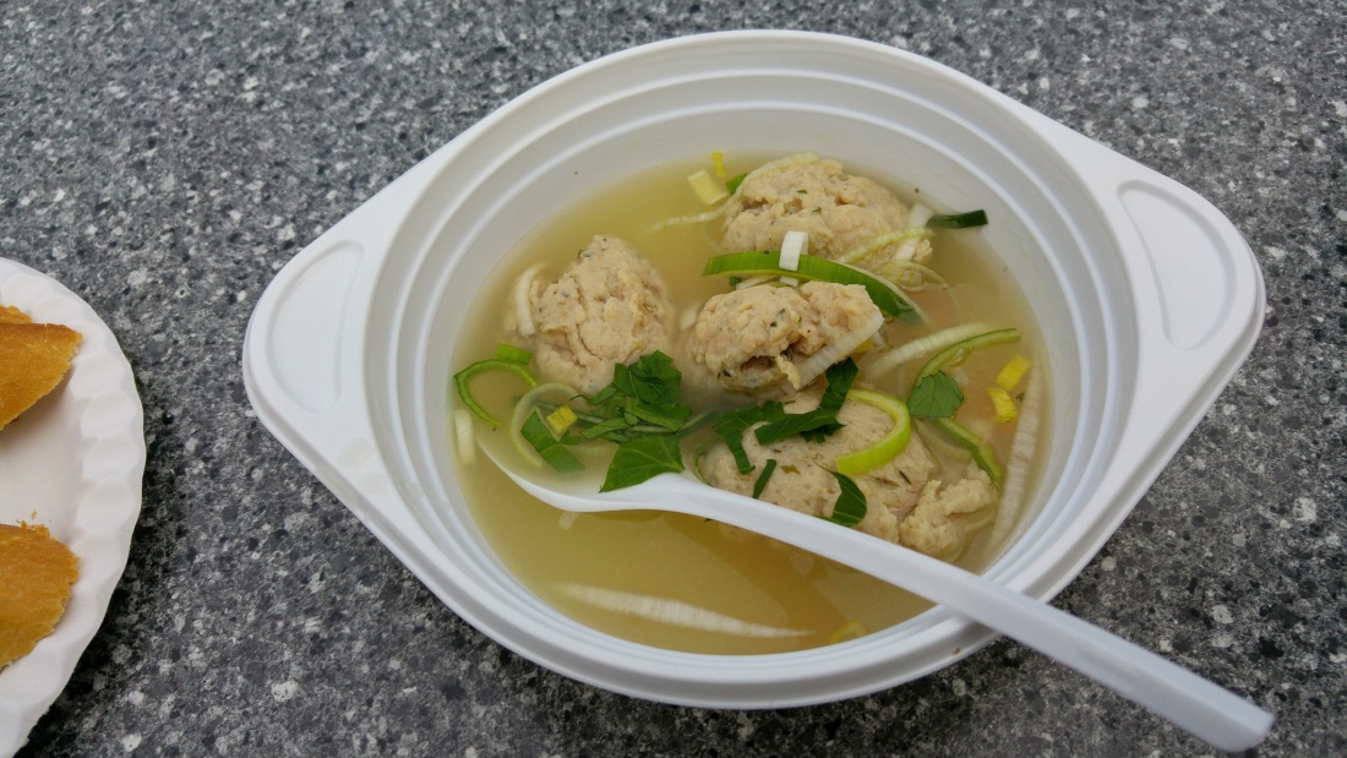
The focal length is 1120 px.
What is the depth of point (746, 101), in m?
0.275
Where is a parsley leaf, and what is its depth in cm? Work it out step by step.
Location: (643, 461)
Opposite edges: (598, 489), (677, 445)
Apparent size = sqrt((677 - 598)^2 + (489 - 445)^2) = 90 px
Actual size ≈ 2.0 cm
Distance from the camera = focal length * actual size / apparent size = 1120 * 2.0 / 90 = 24.9 cm
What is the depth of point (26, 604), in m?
0.232
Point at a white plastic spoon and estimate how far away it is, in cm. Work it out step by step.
Location: (947, 592)
Opposite edges: (484, 446), (1270, 720)
Apparent size = sqrt((1270 - 484)^2 + (720 - 446)^2) = 832 px
Actual size ≈ 13.5 cm
Distance from the camera = focal length * actual size / apparent size = 1120 * 13.5 / 832 = 18.2 cm
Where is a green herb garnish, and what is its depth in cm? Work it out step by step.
Location: (817, 416)
Opposite edges: (759, 443), (859, 372)
Apparent size = sqrt((859 - 759)^2 + (443 - 372)^2) = 123 px
Actual size ≈ 2.6 cm
Distance from the camera = focal length * actual size / apparent size = 1120 * 2.6 / 123 = 23.7 cm
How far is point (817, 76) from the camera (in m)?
0.266
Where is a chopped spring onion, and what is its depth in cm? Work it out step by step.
Location: (816, 272)
Opposite edges: (715, 256), (915, 307)
Apparent size = sqrt((915 - 715)^2 + (307 - 256)^2) = 206 px
Actual size ≈ 4.8 cm
Distance from the camera = focal length * actual size / apparent size = 1120 * 4.8 / 206 = 26.1 cm
